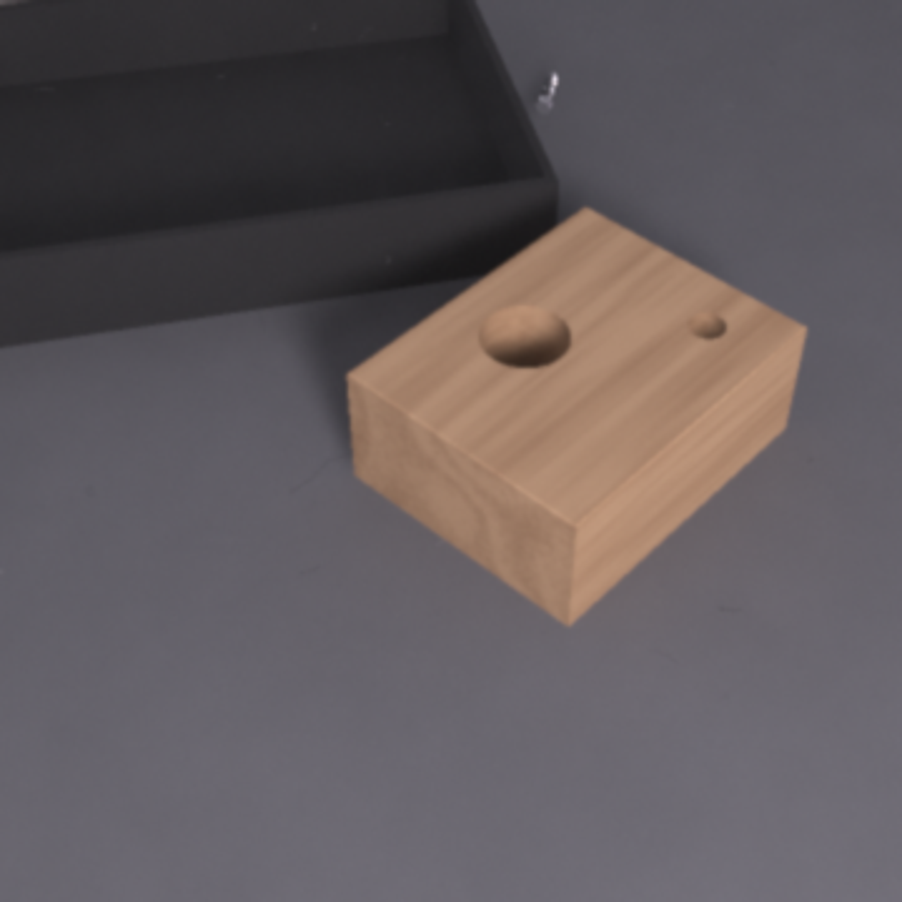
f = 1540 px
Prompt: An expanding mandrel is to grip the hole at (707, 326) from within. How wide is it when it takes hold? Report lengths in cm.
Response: 1.1

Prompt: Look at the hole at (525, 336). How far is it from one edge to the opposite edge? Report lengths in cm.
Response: 2.7

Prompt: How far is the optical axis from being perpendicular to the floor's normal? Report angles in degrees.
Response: 46

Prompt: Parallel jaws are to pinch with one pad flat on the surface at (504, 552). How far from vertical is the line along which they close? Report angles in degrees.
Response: 90

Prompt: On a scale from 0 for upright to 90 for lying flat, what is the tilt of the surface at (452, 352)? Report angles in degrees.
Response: 90

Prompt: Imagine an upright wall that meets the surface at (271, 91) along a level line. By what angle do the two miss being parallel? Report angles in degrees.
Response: 90

